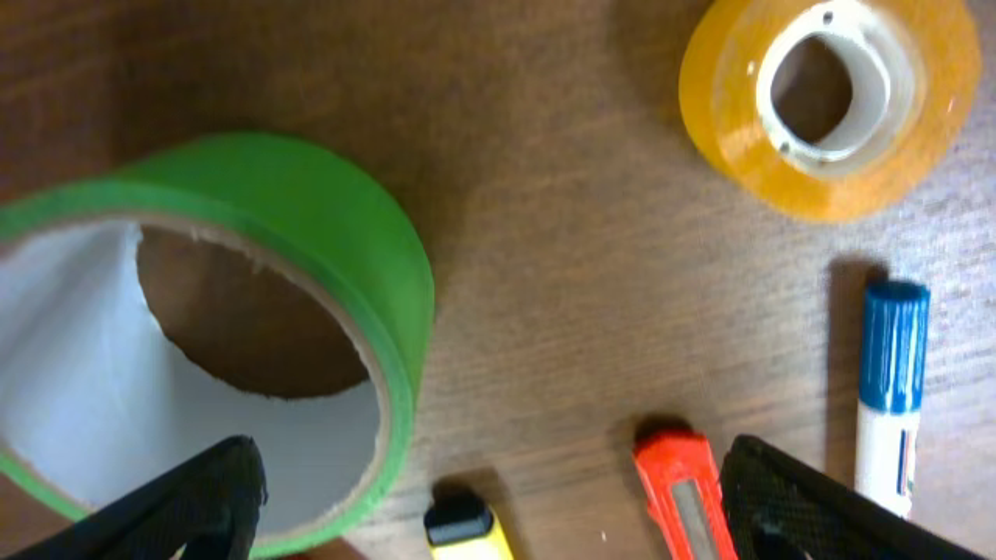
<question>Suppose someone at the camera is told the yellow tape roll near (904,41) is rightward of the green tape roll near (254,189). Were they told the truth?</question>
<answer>yes</answer>
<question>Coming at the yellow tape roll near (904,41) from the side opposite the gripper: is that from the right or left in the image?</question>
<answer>right</answer>
